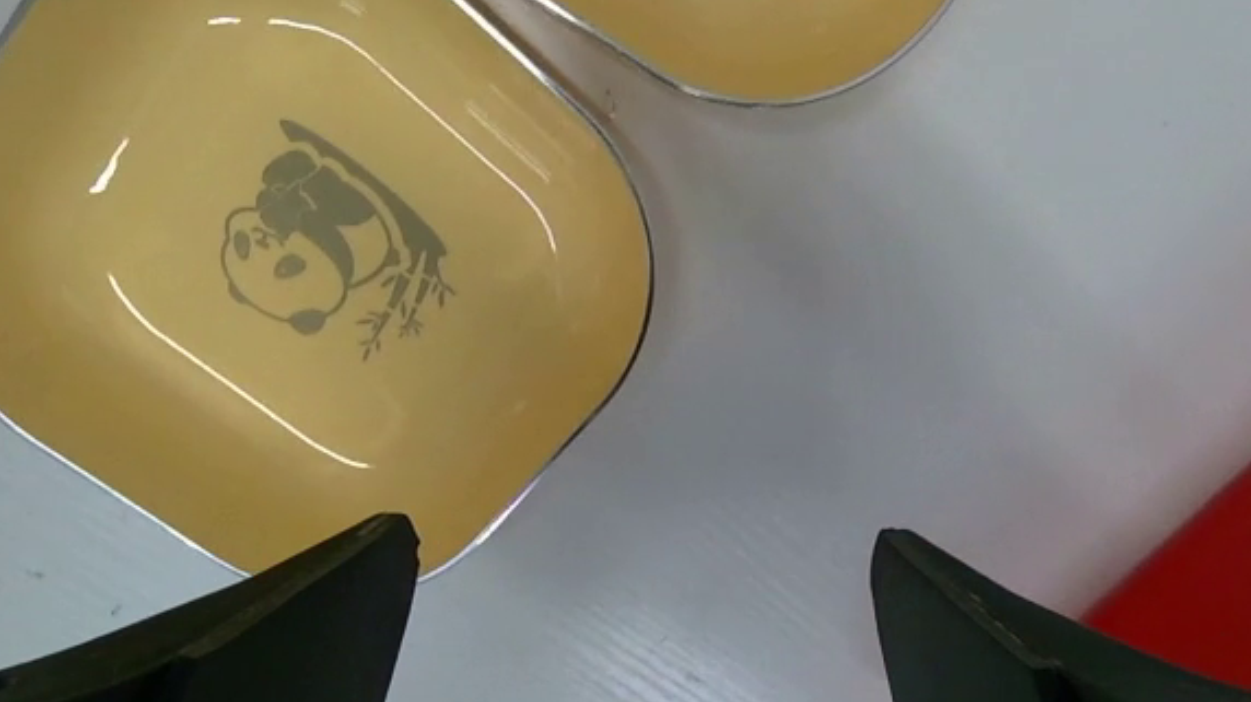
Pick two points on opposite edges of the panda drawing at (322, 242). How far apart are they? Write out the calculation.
True span: about 5.2 cm
Endpoints: (255, 205), (438, 307)
Span in pixels = sqrt((438 - 255)^2 + (307 - 205)^2) = 210 px
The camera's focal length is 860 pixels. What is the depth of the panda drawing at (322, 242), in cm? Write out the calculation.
Depth = focal length * true span / span in pixels = 860 * 5.2 / 210 = 21.3 cm
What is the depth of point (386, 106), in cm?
20.8
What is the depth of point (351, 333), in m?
0.230
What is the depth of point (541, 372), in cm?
23.9
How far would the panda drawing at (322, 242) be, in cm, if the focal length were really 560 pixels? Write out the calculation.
Depth = focal length * true span / span in pixels = 560 * 5.2 / 210 = 13.9 cm
